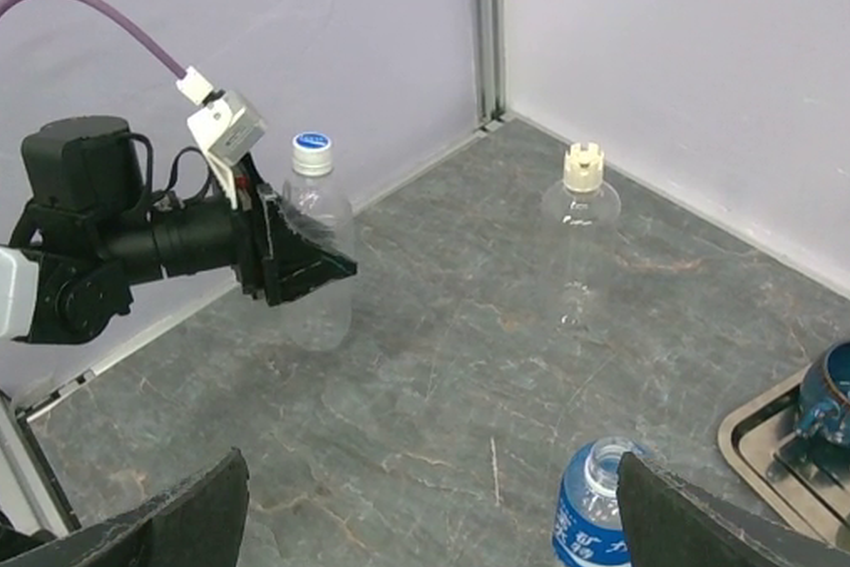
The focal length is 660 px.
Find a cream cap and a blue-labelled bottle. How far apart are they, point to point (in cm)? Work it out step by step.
Cream cap: pixel (579, 164), depth ~ 53.3 cm
Blue-labelled bottle: pixel (591, 521), depth ~ 36.0 cm
Difference across the image ~ 25.5 cm
Depth difference = 53.3 - 36.0 = 17.3 cm
Straight-line distance = sqrt(difference across the image**2 + depth difference**2) = sqrt(25.5**2 + 17.3**2) = 30.8 cm
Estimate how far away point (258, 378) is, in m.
0.670
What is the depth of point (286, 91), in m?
0.728
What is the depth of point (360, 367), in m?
0.665
